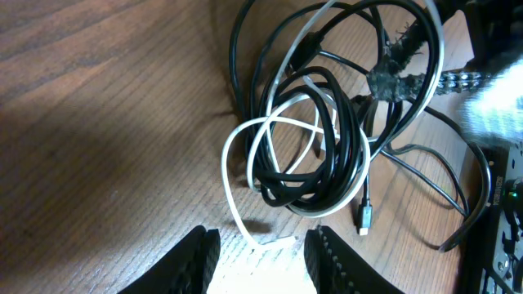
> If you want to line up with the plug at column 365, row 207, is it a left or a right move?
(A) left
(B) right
(B)
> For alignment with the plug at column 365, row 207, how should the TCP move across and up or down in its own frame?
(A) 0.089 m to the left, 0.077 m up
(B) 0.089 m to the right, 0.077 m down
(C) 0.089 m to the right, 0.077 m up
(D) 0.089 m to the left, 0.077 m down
(B)
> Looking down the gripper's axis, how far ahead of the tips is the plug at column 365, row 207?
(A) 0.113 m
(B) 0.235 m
(A)
